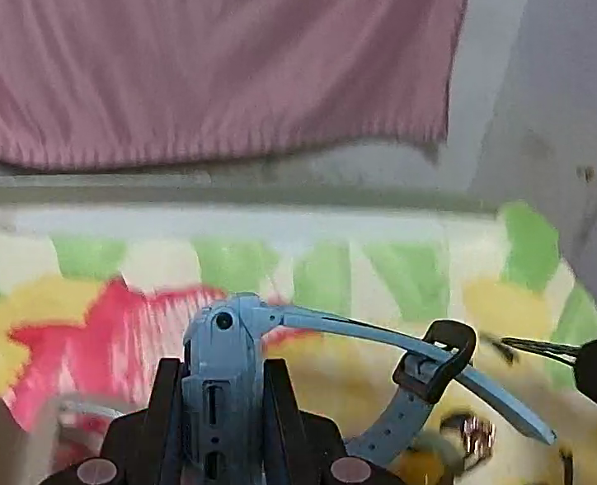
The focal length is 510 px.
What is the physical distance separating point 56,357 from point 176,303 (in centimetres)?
6.2

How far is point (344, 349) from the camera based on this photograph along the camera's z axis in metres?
0.22

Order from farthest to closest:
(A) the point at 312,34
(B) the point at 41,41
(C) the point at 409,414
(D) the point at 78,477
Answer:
(A) the point at 312,34 → (B) the point at 41,41 → (C) the point at 409,414 → (D) the point at 78,477

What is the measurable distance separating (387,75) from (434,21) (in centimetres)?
17.7

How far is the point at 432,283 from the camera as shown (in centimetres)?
27.8

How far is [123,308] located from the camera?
0.21 metres

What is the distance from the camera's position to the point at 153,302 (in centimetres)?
22.2

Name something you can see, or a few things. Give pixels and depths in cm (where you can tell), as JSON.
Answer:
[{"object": "thin dark strand", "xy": [538, 350]}, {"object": "blue watch", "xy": [221, 398], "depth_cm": 10.1}]

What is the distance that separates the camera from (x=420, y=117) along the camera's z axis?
1216 millimetres

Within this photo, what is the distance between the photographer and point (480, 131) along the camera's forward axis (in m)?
1.33

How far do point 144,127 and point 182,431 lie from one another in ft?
3.52

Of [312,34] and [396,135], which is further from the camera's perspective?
[396,135]

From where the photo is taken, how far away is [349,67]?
3.582 ft

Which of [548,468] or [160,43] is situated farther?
[160,43]

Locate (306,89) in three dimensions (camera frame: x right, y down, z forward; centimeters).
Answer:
(2.3, -34.2, 110.5)

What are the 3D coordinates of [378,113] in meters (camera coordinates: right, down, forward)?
(0.200, -0.310, 1.194)

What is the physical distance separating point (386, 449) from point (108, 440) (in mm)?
81

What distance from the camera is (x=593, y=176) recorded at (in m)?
1.00
